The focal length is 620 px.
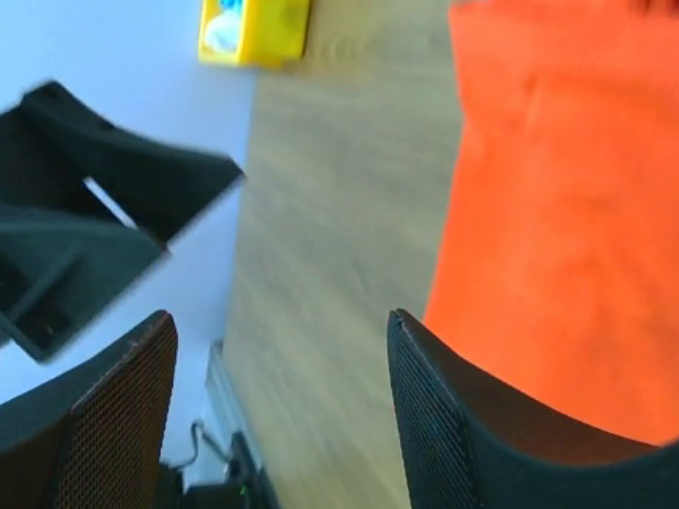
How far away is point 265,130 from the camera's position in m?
0.665

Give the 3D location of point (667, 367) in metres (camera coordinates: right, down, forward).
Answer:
(0.094, 0.032, 0.182)

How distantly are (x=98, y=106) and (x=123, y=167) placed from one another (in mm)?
502

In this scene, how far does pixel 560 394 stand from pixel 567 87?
0.341 feet

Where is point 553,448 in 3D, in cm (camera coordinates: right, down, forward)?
(2.3, 2.1, 7.0)

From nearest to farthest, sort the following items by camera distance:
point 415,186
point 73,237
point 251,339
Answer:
point 73,237 < point 415,186 < point 251,339

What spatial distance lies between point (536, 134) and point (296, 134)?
14.28 inches

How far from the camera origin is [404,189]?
36.7 centimetres

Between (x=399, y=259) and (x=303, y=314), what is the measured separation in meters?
0.171

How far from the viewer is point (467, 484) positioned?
0.260ft

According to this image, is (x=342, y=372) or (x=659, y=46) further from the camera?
(x=342, y=372)

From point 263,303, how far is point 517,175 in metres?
0.428

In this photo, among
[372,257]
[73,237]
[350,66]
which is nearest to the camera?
[73,237]

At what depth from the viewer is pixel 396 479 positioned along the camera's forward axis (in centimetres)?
35.6

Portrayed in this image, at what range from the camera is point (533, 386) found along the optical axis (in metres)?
0.230

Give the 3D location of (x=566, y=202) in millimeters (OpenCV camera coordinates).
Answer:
(76, -18, 213)

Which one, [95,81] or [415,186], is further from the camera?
[95,81]

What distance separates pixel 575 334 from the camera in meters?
0.213

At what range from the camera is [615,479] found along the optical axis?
45mm

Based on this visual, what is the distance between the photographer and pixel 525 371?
0.234 meters

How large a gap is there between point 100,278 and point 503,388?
173 mm

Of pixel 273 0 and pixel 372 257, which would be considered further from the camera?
pixel 273 0

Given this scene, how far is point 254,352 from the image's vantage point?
2.142ft
